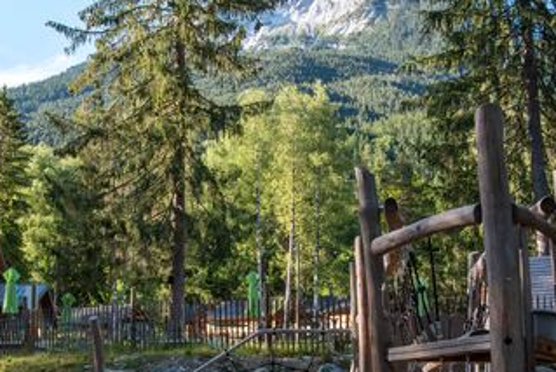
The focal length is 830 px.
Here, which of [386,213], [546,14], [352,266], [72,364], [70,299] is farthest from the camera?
[70,299]

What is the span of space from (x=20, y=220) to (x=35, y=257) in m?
2.49

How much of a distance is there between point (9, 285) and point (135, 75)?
7.17 m

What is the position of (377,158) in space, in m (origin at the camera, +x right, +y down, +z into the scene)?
(7.06, -1.94, 61.51)

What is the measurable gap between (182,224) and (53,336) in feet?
19.0

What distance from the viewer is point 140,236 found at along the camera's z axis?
888 inches

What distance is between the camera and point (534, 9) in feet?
69.5

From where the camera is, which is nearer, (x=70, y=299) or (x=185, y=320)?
(x=185, y=320)

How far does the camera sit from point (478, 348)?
5.62 meters

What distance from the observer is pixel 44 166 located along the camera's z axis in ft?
164

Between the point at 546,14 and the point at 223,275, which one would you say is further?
the point at 223,275

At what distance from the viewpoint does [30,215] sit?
48.0 m

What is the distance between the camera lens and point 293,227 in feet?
139

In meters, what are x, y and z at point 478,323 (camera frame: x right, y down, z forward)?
(1.74, 1.21, 7.43)

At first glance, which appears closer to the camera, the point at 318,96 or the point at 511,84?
the point at 511,84

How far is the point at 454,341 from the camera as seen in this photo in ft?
19.1

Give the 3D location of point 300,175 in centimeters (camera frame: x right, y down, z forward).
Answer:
(109, -50, 4218)

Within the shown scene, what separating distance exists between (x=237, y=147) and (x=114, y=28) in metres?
23.6

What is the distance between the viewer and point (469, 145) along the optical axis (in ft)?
75.4

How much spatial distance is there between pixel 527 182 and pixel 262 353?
9406 mm

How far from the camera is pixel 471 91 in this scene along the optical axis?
2190cm

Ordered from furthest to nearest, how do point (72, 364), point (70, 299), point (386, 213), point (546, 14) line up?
point (70, 299) → point (546, 14) → point (72, 364) → point (386, 213)

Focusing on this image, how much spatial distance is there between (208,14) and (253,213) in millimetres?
23567
